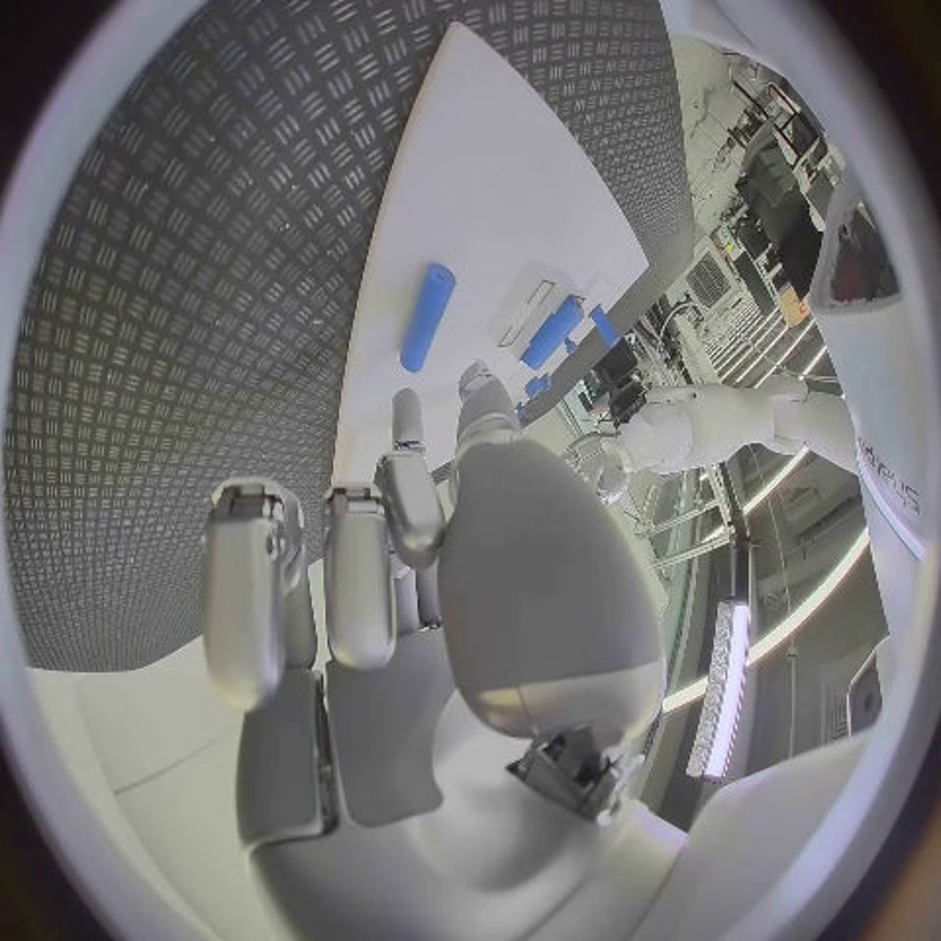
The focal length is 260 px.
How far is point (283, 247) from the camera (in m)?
0.066
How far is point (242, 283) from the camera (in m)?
0.064
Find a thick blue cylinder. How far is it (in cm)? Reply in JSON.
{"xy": [440, 283], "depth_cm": 10.6}
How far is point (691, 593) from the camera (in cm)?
151.7
